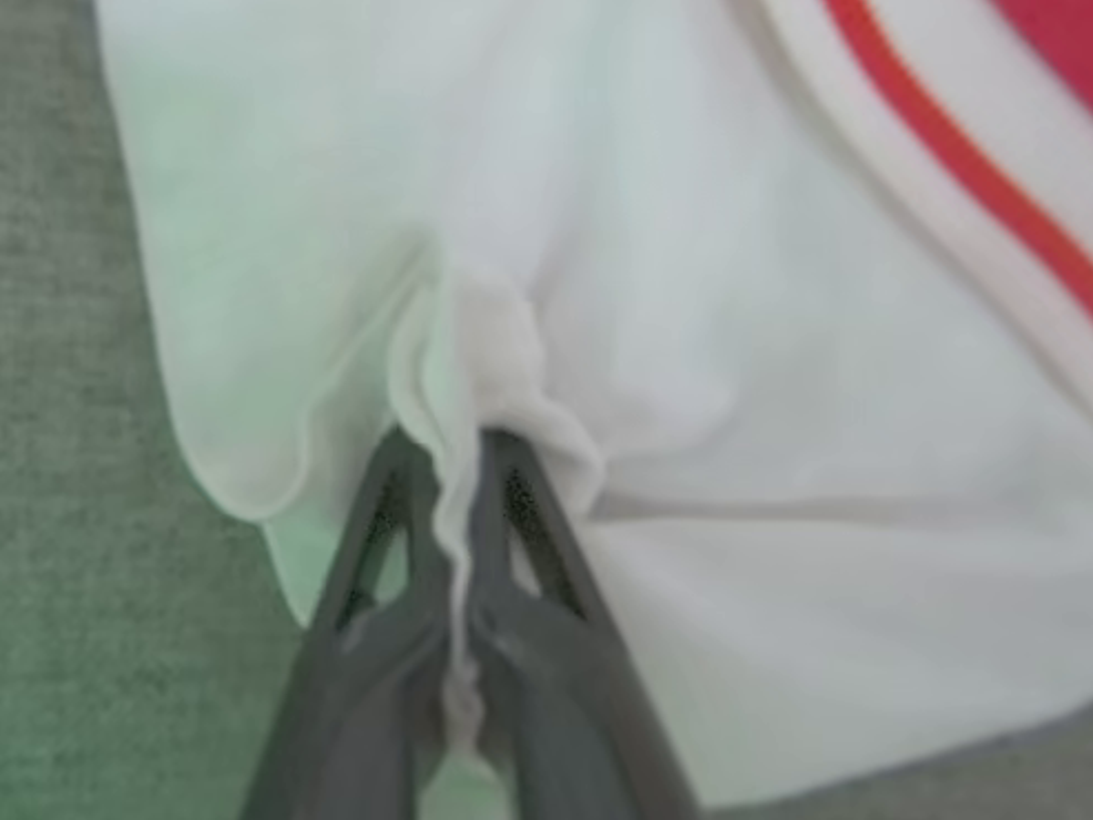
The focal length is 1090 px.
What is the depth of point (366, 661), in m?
0.07
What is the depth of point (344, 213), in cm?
8.9
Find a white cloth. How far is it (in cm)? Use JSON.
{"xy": [513, 211], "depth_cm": 9.2}
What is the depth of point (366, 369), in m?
0.09
